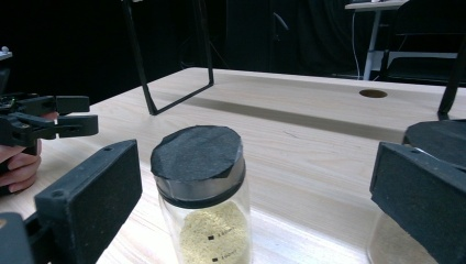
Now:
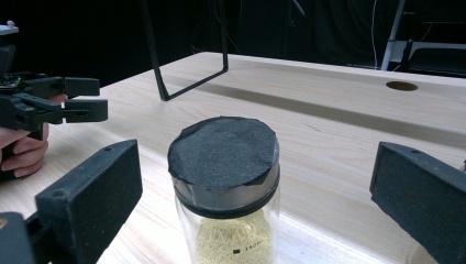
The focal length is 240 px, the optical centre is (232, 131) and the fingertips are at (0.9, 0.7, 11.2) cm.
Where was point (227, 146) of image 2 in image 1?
[199, 148]
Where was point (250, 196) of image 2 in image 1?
[217, 188]
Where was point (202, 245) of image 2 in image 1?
[181, 234]
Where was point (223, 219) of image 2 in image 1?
[197, 209]
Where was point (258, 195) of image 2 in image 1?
[225, 187]
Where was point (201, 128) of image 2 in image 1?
[179, 135]
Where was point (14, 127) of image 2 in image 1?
[11, 143]
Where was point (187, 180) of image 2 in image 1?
[165, 177]
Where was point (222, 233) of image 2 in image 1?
[197, 222]
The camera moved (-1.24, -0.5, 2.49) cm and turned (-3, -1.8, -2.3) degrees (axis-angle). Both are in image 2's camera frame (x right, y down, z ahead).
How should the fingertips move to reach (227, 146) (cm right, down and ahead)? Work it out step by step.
In image 1: (199, 148)
Lens distortion: small
Without the rotation = (199, 148) rotated by (3, 1.8, 2.3) degrees = (206, 134)
Parallax in x = 206 - 227 = -21 px
Pixels from centre = 206 - 232 = -26 px
Depth = (focal length · move right - pixels from centre · move ahead) / parallax = (240 · (-1.24) - (-26) · 2.49) / (-21) = (-297.6 - (-64.74)) / (-21) = -232.86 / (-21) = 11.1 cm
Right of the camera = (x - centre x) · depth / focal length = (227 - 232) · 11.1 / 240 = -0.2 cm
Down from the camera = (y - centre y) · depth / focal length = (146 - 131) · 11.1 / 240 = 0.7 cm
Offset = (right, down, depth) - fingertips = (-0.2, 0.7, 11.1) - (0.9, 0.7, 11.2) = (-1.1, 0.0, -0.1) cm
Between the fingers? yes
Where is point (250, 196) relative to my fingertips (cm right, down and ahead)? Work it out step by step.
In image 1: (217, 188)
Lens distortion: small
Without the rotation = (217, 188) rotated by (3, 1.8, 2.3) degrees = (223, 174)
Parallax in x = 223 - 250 = -27 px
Pixels from centre = 223 - 232 = -9 px
Depth = (focal length · move right - pixels from centre · move ahead) / parallax = (240 · (-1.24) - (-9) · 2.49) / (-27) = (-297.6 - (-22.41)) / (-27) = -275.19 / (-27) = 10.2 cm
Right of the camera = (x - centre x) · depth / focal length = (250 - 232) · 10.2 / 240 = 0.8 cm
Down from the camera = (y - centre y) · depth / focal length = (196 - 131) · 10.2 / 240 = 2.8 cm
Offset = (right, down, depth) - fingertips = (0.8, 2.8, 10.2) - (0.9, 0.7, 11.2) = (-0.1, 2.1, -1.0) cm
Between the fingers? maybe
